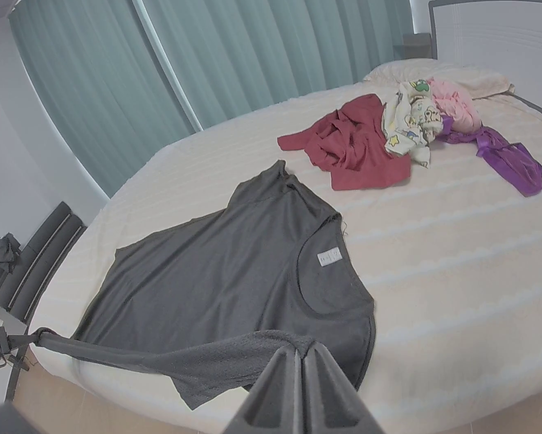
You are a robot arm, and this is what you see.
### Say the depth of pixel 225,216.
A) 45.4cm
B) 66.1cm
A)

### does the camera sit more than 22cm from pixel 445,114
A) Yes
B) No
A)

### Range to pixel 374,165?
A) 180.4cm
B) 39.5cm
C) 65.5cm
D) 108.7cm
B)

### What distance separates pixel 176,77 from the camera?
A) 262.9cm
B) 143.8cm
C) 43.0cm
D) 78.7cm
B)

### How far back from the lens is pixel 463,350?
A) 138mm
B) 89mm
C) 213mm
A)

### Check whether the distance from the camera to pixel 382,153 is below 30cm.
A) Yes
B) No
B)

